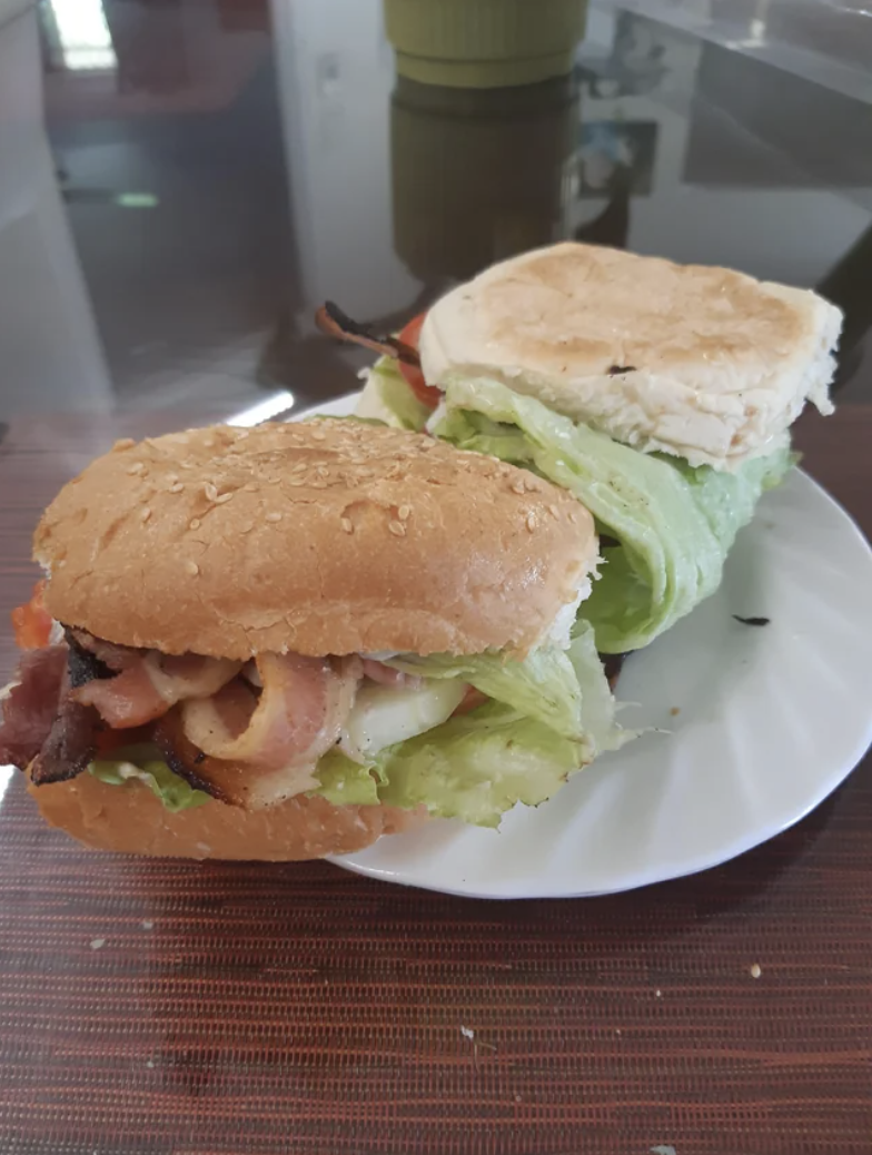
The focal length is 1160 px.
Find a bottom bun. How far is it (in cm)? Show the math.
Position in the image: (212, 826)
Endpoints: (39, 809), (420, 822)
Apparent span = sqrt((420 - 39)**2 + (822 - 809)**2) = 381 px
True span ~ 8.0 cm
Depth = focal length * true span / apparent span = 1160 * 8.0 / 381 = 24.4 cm
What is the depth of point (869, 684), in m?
0.27
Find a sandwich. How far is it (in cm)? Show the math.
Position in the image: (621, 405)
Endpoints: (323, 315), (793, 461)
Apparent span = sqrt((793 - 323)**2 + (461 - 315)**2) = 492 px
True span ~ 11.9 cm
Depth = focal length * true span / apparent span = 1160 * 11.9 / 492 = 28.1 cm
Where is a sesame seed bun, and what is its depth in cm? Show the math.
Position in the image: (310, 545)
Endpoints: (38, 541), (593, 550)
Apparent span = sqrt((593 - 38)**2 + (550 - 541)**2) = 555 px
True span ~ 10.7 cm
Depth = focal length * true span / apparent span = 1160 * 10.7 / 555 = 22.4 cm
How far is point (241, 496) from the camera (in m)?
0.23
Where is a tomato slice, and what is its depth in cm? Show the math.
Position in the image: (415, 369)
Endpoints: (409, 322), (427, 407)
Apparent span = sqrt((427 - 409)**2 + (407 - 322)**2) = 87 px
True span ~ 2.5 cm
Depth = focal length * true span / apparent span = 1160 * 2.5 / 87 = 33.3 cm
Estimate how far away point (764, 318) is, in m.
0.29
